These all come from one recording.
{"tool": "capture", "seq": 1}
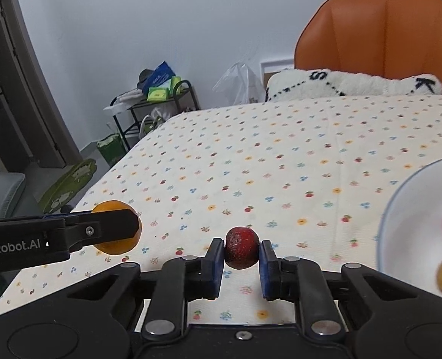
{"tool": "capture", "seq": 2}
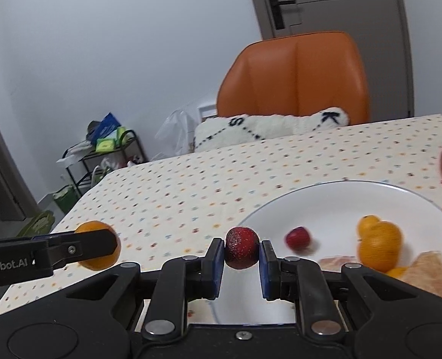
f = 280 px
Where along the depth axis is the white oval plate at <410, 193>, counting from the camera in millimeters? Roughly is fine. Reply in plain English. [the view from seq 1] The distance between the camera and the white oval plate at <410, 193> comes out to 166mm.
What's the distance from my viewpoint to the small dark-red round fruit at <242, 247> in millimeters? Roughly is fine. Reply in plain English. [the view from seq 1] The distance between the camera and the small dark-red round fruit at <242, 247> comes out to 133mm.
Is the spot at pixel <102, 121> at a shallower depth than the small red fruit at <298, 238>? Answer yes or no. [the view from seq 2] no
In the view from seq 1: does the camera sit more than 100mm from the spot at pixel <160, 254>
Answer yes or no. yes
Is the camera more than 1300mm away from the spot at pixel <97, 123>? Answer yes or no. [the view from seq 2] yes
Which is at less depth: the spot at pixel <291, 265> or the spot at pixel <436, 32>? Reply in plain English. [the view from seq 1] Depth-wise, of the spot at pixel <291, 265> and the spot at pixel <436, 32>, the nearer is the spot at pixel <291, 265>.
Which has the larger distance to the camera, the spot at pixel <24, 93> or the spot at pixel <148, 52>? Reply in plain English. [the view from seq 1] Of the spot at pixel <24, 93> and the spot at pixel <148, 52>, the one farther from the camera is the spot at pixel <24, 93>.
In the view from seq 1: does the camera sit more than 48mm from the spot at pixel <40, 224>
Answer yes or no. yes
